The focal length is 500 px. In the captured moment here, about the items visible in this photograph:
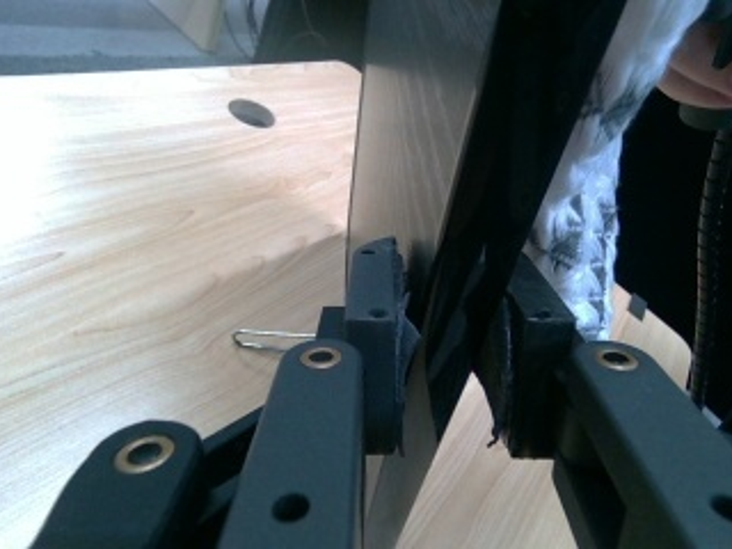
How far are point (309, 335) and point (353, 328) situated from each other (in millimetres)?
272

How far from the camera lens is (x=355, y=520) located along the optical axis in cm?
5.0

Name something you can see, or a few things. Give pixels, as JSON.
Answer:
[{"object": "board", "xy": [415, 138]}, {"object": "small wire clip", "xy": [268, 339]}]

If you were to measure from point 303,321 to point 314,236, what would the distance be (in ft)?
0.309

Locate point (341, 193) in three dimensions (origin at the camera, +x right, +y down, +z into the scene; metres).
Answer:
(-0.023, -0.079, 0.487)

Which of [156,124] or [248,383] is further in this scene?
[156,124]

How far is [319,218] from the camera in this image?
44.8 cm

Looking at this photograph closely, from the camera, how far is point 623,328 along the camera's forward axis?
20.99 inches

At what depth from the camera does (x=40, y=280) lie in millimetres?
299

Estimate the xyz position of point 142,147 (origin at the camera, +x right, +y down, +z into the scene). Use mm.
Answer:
(-184, -105, 416)

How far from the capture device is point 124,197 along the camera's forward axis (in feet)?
1.217

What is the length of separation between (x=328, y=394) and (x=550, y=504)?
1.091 ft

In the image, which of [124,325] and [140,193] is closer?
[124,325]

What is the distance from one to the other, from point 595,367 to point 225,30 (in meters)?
2.176

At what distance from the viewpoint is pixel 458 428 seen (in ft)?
1.151

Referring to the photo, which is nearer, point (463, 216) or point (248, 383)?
point (463, 216)

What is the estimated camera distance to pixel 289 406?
0.066 m

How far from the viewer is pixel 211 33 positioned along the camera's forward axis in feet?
6.232
